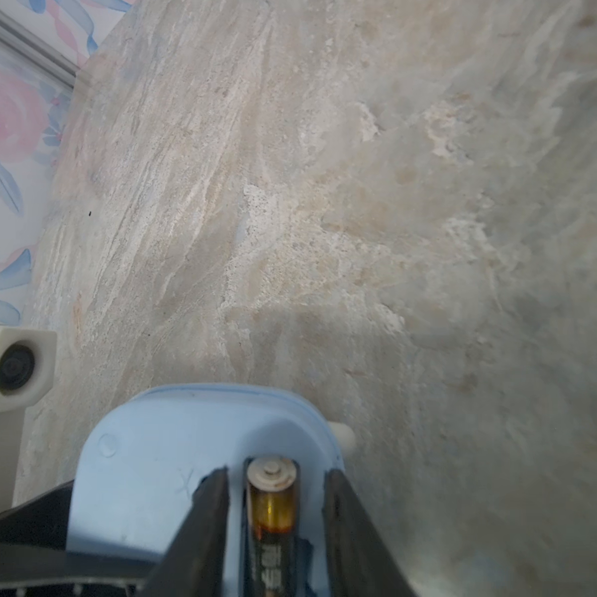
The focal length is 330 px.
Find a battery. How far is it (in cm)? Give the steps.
Location: (271, 471)
Edges: (247, 526), (297, 526)
Span in pixels = 297 - 247 = 50 px
True span: about 1.2 cm
Depth = focal length * true span / span in pixels = 330 * 1.2 / 50 = 7.9 cm
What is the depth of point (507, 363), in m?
0.110
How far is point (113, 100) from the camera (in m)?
0.412
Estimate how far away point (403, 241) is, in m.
0.141
